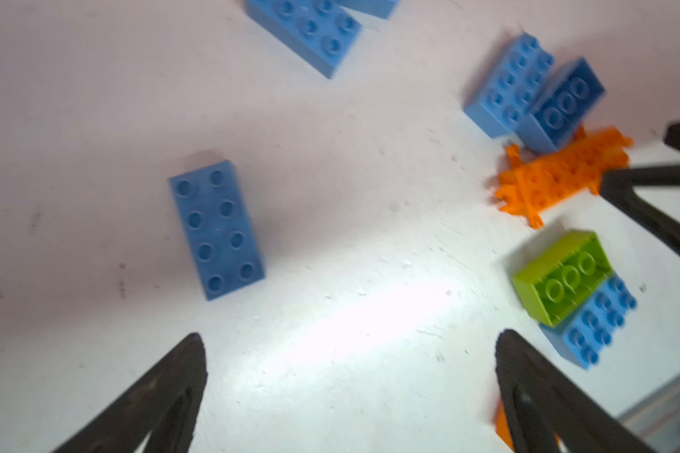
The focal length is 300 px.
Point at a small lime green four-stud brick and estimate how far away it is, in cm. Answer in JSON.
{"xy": [560, 279], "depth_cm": 20.7}
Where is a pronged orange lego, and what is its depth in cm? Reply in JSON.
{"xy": [539, 183], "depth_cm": 20.8}
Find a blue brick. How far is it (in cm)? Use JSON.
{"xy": [288, 5], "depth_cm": 17.2}
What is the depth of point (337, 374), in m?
0.188
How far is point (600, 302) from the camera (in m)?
0.210
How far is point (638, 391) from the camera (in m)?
0.240
